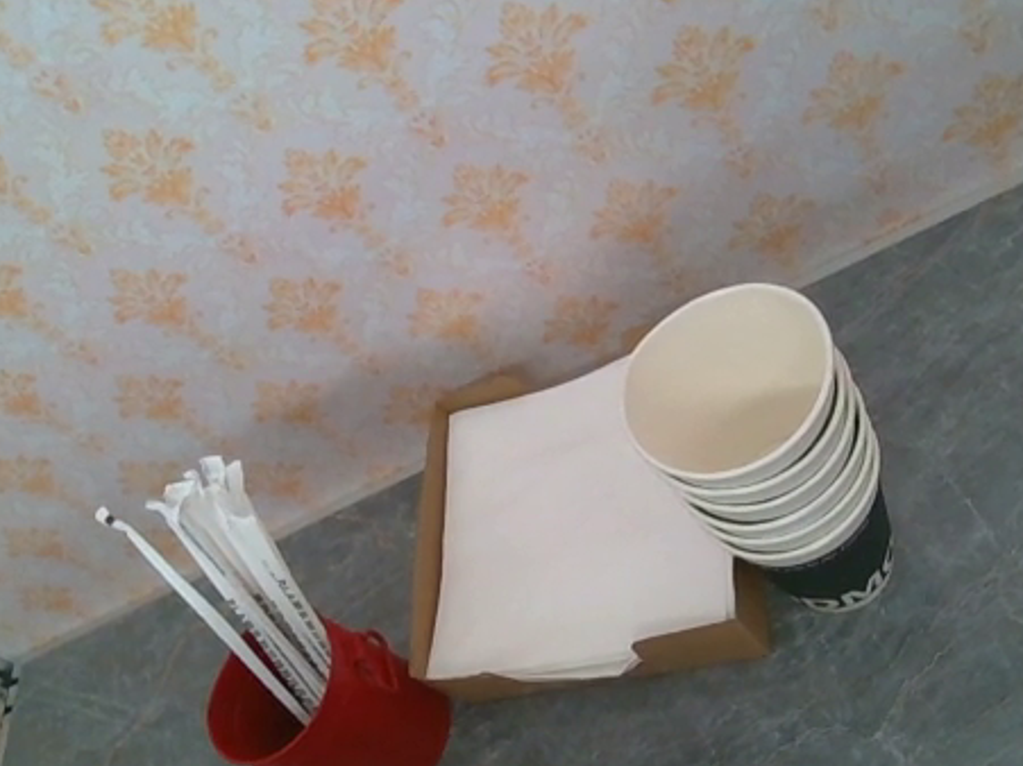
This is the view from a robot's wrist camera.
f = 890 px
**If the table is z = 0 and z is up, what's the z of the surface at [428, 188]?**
about 18.6 cm

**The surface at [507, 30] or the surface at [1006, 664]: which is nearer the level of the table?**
the surface at [1006, 664]

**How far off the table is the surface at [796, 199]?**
about 4.5 cm

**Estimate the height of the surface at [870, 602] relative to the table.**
about 0.0 cm

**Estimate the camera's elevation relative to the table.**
about 46.5 cm

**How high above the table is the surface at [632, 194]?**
about 11.1 cm

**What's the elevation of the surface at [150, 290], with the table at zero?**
about 22.7 cm

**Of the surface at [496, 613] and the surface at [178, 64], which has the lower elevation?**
the surface at [496, 613]

